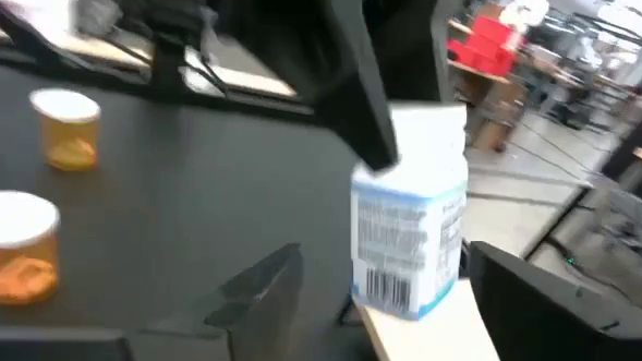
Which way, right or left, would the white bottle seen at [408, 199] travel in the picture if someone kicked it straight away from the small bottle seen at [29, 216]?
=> right
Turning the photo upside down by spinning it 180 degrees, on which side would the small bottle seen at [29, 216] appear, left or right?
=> right
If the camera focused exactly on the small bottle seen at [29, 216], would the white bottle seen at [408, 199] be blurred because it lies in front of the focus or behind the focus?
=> in front of the focus
